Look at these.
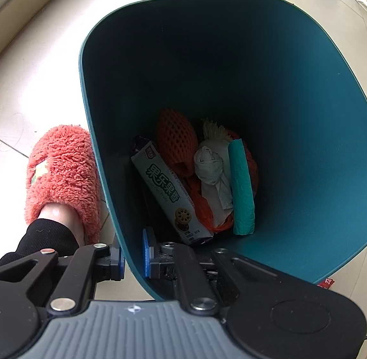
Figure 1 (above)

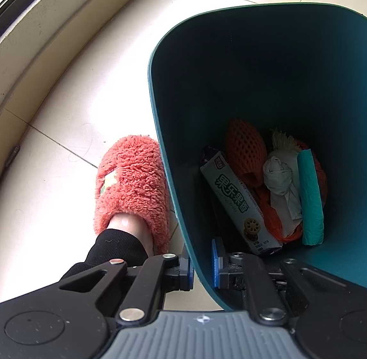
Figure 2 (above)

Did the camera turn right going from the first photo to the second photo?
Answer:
no
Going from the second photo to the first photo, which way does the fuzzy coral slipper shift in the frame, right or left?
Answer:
left
